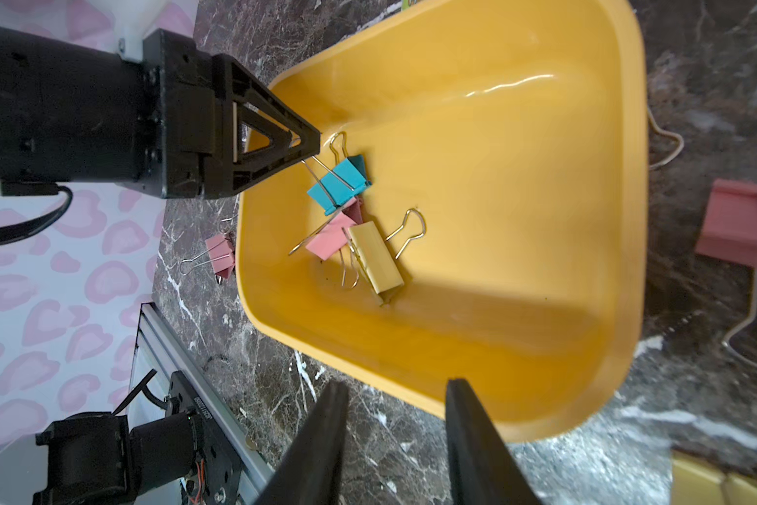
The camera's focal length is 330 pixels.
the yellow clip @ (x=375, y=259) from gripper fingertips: 12.7 cm
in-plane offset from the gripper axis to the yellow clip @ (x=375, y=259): left by 1.2 cm and down by 3.6 cm
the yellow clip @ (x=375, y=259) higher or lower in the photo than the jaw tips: higher
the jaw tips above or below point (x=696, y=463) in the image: above
